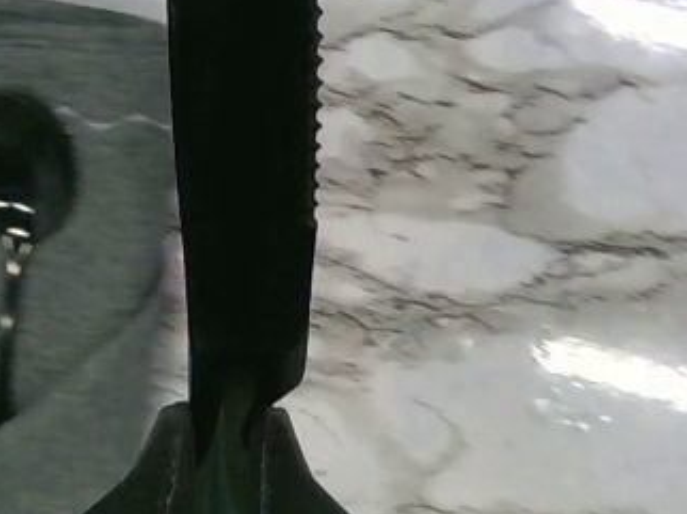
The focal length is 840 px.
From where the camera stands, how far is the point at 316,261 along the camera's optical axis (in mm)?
281

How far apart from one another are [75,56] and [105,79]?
11mm

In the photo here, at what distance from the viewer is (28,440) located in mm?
288

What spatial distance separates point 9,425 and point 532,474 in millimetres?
185

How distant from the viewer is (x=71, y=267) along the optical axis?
0.272 metres

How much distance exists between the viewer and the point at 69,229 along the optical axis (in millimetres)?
267

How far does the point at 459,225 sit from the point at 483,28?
59mm

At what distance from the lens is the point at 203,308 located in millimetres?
122

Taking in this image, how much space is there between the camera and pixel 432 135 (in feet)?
0.870

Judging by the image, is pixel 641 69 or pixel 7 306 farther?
pixel 7 306

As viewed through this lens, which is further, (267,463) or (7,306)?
(7,306)

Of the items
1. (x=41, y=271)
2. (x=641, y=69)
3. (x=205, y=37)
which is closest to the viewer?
(x=205, y=37)

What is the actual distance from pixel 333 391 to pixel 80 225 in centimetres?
10.3

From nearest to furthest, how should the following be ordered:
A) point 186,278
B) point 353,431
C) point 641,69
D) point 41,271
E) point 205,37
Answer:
point 205,37, point 186,278, point 641,69, point 41,271, point 353,431

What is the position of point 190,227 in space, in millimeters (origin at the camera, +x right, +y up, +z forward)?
(-21, 4, 115)

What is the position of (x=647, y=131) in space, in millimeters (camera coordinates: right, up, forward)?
(88, 36, 256)

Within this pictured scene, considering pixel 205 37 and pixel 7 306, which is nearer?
pixel 205 37

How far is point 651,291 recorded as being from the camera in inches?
10.53

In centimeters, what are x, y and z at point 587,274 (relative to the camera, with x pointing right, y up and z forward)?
(7.5, -0.6, 26.9)

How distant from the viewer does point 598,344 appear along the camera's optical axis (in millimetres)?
274

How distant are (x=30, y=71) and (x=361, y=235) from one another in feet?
0.375

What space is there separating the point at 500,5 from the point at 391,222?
7.2 cm

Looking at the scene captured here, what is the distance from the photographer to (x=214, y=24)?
0.099 meters
